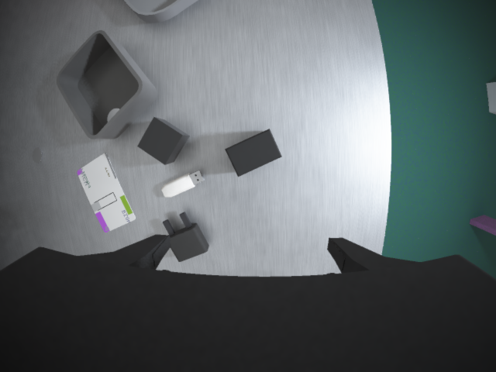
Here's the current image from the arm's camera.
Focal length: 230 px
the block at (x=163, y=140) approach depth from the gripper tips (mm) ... 105
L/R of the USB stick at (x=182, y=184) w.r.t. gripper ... left
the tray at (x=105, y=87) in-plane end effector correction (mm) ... left by 166 / up by 117
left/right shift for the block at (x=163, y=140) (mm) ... left by 80
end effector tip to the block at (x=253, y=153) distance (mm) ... 110
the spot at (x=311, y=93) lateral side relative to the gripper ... right
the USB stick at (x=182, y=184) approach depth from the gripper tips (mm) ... 128
